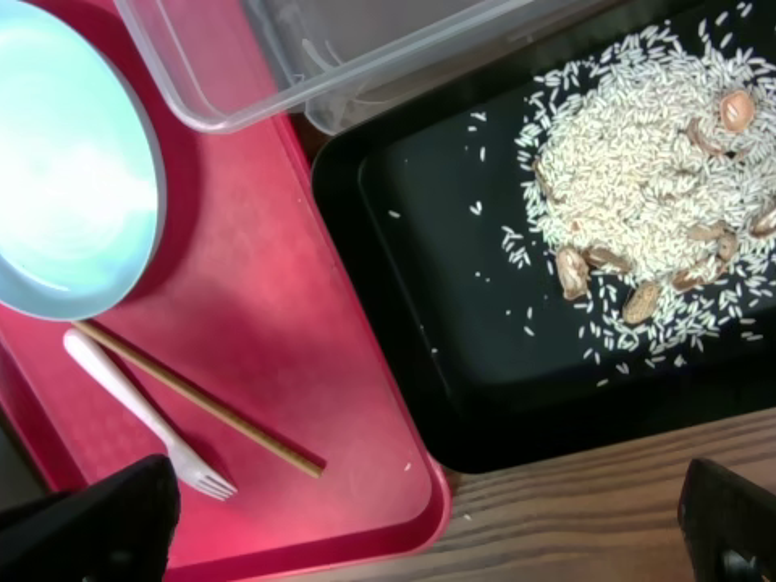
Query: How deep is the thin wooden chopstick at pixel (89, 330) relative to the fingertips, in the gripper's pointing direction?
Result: About 9.0 inches
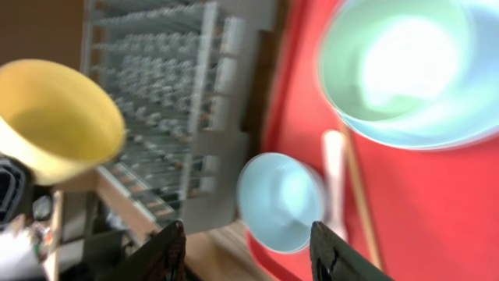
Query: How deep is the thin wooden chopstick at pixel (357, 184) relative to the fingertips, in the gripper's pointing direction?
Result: About 6.4 inches
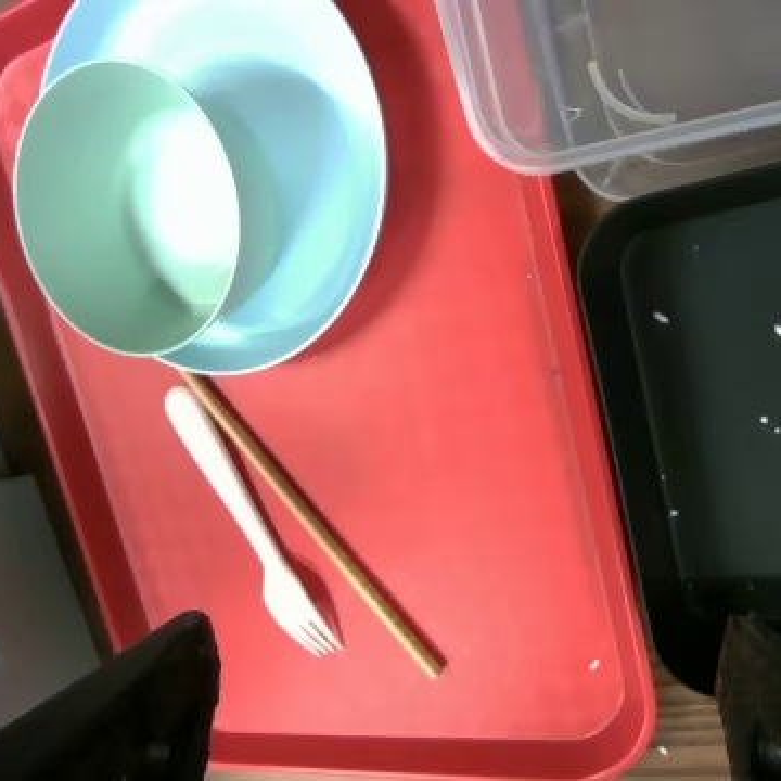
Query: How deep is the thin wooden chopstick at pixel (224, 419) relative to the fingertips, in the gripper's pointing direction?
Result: About 9.3 inches
